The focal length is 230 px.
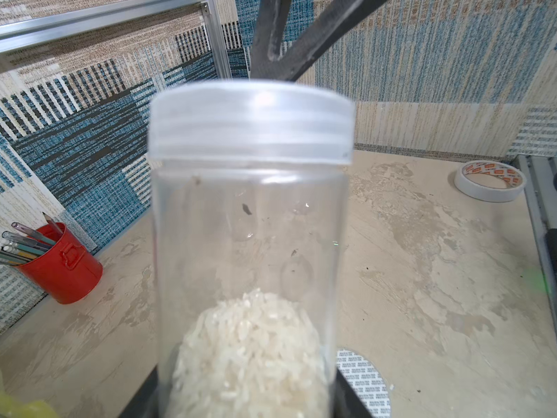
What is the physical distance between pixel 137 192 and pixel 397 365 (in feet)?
2.023

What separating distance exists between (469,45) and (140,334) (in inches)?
29.11

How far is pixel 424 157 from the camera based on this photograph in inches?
24.49

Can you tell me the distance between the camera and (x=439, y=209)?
0.458 meters

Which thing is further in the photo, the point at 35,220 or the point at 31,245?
the point at 35,220

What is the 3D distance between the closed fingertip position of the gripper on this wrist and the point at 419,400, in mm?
284

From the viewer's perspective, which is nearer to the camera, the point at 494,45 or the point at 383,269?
the point at 383,269

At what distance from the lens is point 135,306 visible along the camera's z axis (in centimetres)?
37.0

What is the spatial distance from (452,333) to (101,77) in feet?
2.359

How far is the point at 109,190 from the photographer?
0.511 metres

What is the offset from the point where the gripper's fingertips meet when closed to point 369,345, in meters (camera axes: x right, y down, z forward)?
(0.123, 0.111, 0.219)

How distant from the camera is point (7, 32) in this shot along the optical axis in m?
0.303

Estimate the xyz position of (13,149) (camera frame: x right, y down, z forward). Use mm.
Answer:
(-466, -98, 349)

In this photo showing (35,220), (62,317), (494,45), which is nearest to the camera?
(62,317)

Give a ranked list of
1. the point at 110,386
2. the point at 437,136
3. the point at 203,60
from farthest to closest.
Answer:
1. the point at 203,60
2. the point at 437,136
3. the point at 110,386

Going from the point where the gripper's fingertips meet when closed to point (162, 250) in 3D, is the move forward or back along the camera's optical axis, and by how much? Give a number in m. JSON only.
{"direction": "back", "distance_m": 0.028}

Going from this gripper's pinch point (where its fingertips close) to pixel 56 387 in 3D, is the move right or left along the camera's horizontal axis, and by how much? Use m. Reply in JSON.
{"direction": "left", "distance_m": 0.301}

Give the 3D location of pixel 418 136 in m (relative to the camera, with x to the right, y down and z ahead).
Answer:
(0.327, -0.163, 0.603)

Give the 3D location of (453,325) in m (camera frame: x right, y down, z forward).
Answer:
(0.215, 0.135, 0.328)

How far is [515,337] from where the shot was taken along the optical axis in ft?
1.039

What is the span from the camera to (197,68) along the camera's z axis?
0.652 m

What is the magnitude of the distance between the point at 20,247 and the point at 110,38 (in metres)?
0.415

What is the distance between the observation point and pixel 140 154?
55.8cm

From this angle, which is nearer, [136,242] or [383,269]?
[383,269]

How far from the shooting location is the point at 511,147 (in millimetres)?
543

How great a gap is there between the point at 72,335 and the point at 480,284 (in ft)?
2.011

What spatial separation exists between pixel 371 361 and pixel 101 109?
638 millimetres
